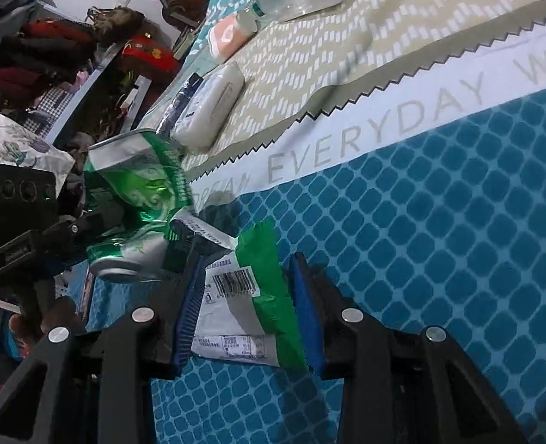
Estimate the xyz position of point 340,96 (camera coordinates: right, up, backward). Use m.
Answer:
(0.045, 0.079, -0.166)

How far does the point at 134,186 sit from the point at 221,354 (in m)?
0.12

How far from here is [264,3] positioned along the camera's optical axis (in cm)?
28.4

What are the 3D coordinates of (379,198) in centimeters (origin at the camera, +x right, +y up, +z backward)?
(4.8, 1.0, -12.1)

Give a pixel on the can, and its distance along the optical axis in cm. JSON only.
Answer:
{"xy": [134, 194], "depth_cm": 17.3}

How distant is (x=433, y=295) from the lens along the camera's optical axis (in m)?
0.09

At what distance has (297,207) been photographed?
0.16 meters

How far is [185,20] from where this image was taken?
172.6 centimetres

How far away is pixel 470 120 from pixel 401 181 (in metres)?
0.04

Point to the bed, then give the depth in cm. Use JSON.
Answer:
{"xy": [453, 267], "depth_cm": 8.6}

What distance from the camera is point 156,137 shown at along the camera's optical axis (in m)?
0.17

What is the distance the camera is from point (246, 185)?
204 mm

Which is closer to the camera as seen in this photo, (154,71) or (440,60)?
(440,60)

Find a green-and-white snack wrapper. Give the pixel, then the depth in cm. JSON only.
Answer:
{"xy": [250, 305], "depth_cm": 12.1}

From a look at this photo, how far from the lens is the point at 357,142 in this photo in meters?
0.14

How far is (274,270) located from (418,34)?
0.533 feet

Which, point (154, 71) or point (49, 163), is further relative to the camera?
point (154, 71)

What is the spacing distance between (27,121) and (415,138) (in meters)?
1.66

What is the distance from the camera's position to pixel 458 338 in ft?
0.25

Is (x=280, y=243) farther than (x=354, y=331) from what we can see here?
Yes
